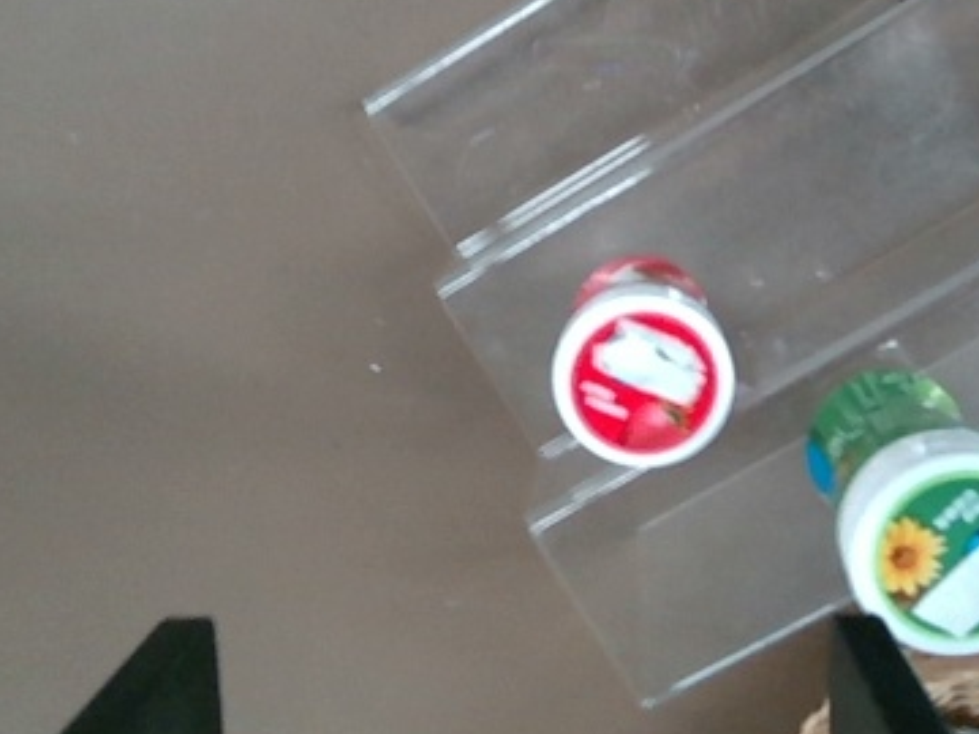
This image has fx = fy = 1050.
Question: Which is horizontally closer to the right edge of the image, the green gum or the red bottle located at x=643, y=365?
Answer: The green gum.

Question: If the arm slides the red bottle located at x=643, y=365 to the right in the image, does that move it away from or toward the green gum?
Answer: Toward.

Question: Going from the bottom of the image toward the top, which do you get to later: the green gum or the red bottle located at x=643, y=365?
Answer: The red bottle.

